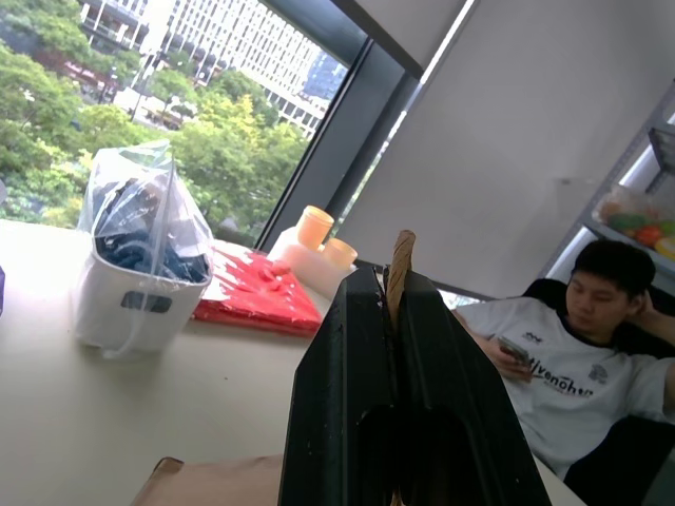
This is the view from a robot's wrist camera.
<question>Which sits in front relative to the camera, point (x=52, y=320) or point (x=336, y=194)? Reply in plain English.</question>
<answer>I'd say point (x=52, y=320).</answer>
<question>Tell me the distance from the viewpoint to point (x=418, y=72). Reply in plain English.</question>
<answer>It's roughly 100.7 cm from the lens.</answer>
<question>What distance separates point (x=370, y=153) from the camera? Reply in plain English.</question>
<answer>That's 109.2 cm.</answer>
<question>Point (x=338, y=44) farther than point (x=66, y=341) by? Reply in plain English.</question>
<answer>It's 66.3 cm farther away.</answer>
<question>what is distance of point (x=476, y=25) to the camera
Reply in plain English.</question>
<answer>101.9 cm or so.</answer>
